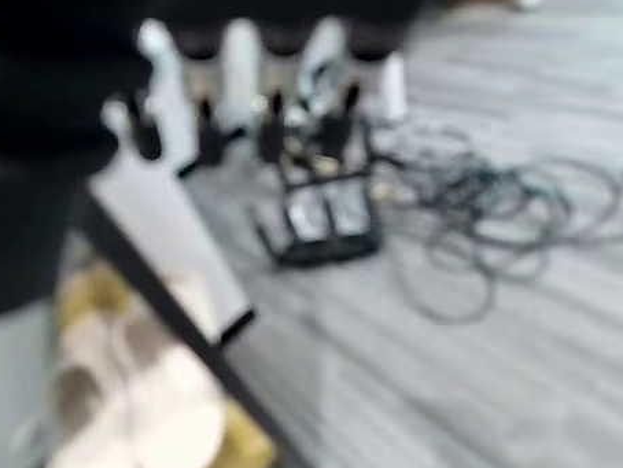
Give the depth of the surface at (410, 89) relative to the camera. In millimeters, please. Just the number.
1550

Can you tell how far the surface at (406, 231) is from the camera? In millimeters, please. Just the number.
1014

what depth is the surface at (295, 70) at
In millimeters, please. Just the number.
139

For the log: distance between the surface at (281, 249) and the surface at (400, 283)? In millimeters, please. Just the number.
314

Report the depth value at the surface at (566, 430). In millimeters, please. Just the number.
639

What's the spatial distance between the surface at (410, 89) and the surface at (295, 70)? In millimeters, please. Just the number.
1516

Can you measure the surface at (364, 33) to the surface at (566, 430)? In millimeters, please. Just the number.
699

